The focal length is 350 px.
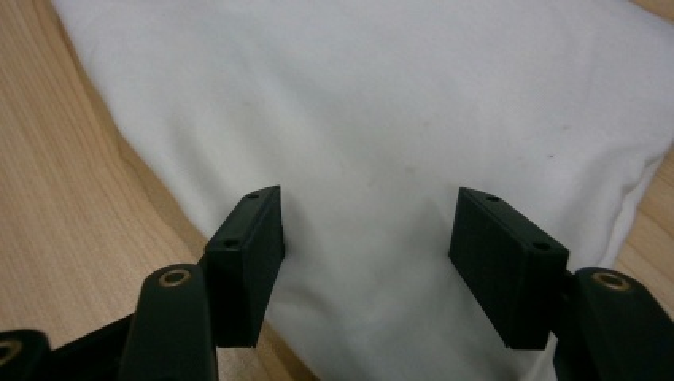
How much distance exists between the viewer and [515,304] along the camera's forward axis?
0.068 meters

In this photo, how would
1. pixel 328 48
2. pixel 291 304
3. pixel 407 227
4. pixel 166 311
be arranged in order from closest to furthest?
pixel 166 311 < pixel 291 304 < pixel 407 227 < pixel 328 48

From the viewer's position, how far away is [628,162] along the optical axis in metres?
0.123

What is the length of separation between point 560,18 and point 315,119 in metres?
0.122

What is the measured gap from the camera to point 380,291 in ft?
0.339

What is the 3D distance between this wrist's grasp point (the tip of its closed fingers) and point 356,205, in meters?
0.003

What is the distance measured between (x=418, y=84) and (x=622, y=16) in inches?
4.20

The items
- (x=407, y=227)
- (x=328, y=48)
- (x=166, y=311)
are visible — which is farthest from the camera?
(x=328, y=48)

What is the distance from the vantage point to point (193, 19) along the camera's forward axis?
15.6cm

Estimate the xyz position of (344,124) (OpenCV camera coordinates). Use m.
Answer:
(0.003, -0.024, 0.128)

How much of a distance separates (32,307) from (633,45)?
24.5 cm

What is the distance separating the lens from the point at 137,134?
0.128 m

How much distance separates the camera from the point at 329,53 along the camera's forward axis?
0.144 m

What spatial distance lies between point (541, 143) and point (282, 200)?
0.096 meters

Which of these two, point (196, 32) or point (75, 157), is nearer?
point (75, 157)

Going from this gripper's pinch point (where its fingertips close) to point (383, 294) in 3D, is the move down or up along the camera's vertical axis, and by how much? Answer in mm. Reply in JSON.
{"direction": "down", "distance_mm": 25}

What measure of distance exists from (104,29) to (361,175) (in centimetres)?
13.6

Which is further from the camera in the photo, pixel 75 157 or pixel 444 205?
pixel 75 157

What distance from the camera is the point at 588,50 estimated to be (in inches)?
5.81

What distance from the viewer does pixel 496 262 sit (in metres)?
0.075

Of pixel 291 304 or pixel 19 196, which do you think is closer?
pixel 291 304

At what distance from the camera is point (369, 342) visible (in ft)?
0.319

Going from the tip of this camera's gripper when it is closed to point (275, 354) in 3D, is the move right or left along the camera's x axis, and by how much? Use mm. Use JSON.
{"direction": "left", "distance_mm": 26}

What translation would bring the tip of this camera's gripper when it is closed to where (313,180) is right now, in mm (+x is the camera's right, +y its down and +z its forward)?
(-16, -10, 4)

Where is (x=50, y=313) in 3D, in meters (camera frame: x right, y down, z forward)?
(-0.085, 0.037, 0.102)

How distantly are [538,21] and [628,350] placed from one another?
15.1 cm

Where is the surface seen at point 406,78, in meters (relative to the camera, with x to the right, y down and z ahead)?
(0.028, -0.045, 0.138)
